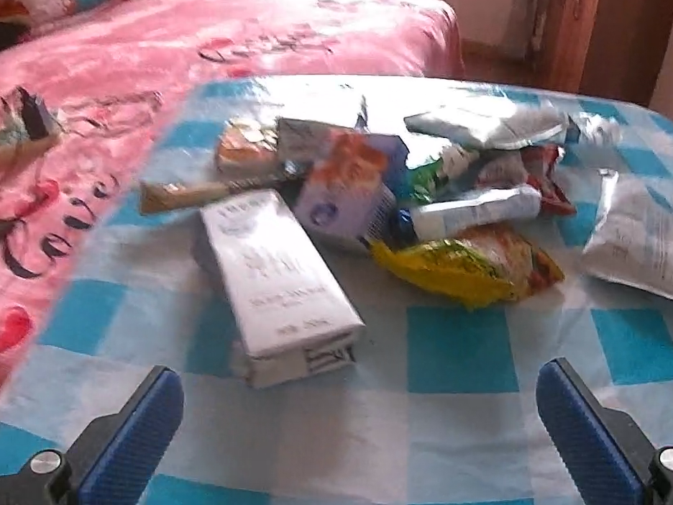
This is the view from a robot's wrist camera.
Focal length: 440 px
Estimate, in the real 3D scene, the distance from the wooden cabinet @ (610, 5) to the flat silver-white pouch @ (646, 235).
About 137.9 cm apart.
Estimate, in the real 3D scene, the distance from the pink bed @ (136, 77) to the charger @ (21, 127).
About 28.1 cm apart.
Estimate, in the real 3D scene, the distance from the long white carton @ (280, 285) to the yellow snack bag @ (467, 264).
About 9.7 cm apart.
Estimate, in the real 3D scene, the distance from the blue-and-white checked tablecloth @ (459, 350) to the purple-and-orange pack @ (344, 192).
About 11.0 cm apart.
which one is more distant the charger or the yellow snack bag
I'd go with the charger.
open gripper how much for the long white carton?
Around 5.4 cm, I'd say.
